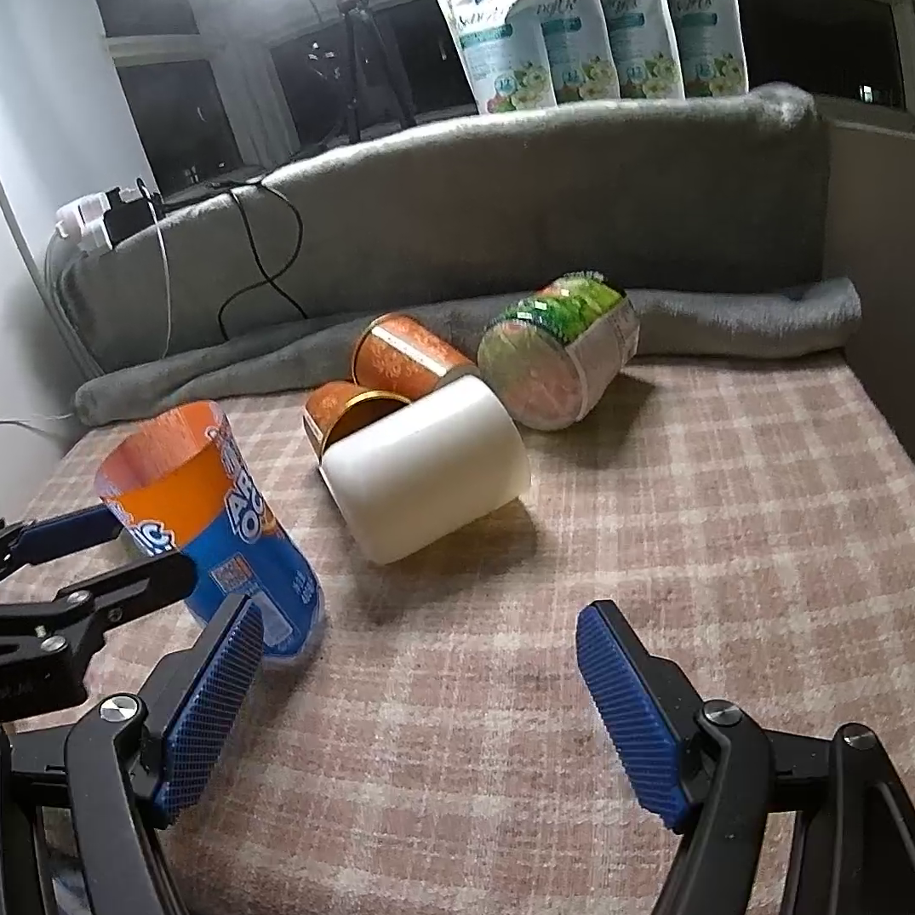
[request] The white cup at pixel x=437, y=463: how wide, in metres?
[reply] Around 0.07 metres
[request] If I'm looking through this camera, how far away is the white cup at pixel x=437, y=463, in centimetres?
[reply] Around 25 centimetres
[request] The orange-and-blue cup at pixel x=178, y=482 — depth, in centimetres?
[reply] Around 18 centimetres
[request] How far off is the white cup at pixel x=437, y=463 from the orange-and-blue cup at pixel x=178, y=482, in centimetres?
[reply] Around 12 centimetres
